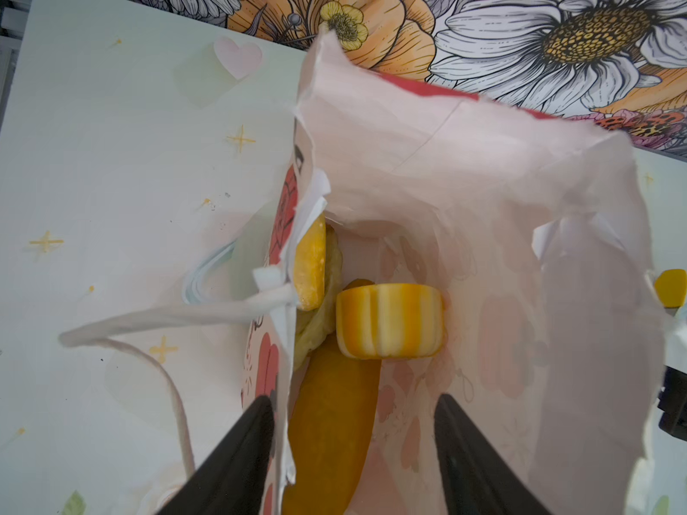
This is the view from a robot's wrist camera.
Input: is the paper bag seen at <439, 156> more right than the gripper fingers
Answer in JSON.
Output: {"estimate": true}
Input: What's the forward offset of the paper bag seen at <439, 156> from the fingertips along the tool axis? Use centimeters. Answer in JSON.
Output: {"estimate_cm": 6.3}
